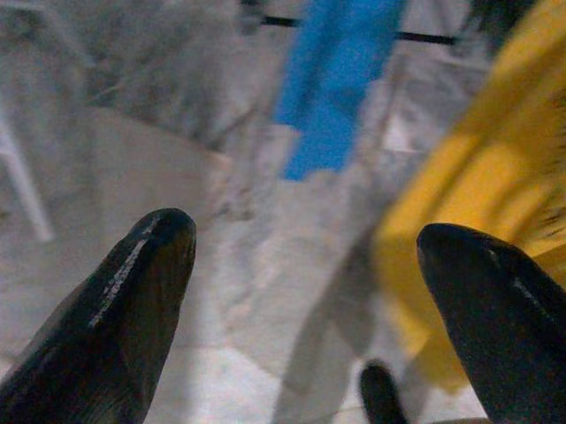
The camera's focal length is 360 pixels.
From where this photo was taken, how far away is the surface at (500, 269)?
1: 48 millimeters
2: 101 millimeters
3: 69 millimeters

3

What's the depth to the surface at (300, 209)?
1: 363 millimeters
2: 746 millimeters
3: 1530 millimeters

2

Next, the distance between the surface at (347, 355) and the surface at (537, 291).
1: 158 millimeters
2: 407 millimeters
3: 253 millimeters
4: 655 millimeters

4

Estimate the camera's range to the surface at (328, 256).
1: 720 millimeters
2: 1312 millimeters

1

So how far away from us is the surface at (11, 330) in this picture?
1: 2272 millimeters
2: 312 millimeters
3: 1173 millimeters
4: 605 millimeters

4

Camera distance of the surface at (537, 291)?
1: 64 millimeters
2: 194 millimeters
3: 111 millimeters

1

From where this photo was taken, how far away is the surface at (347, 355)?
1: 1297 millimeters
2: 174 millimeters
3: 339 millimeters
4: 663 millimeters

4

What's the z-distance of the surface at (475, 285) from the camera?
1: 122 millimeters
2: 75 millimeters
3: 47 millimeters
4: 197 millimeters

2

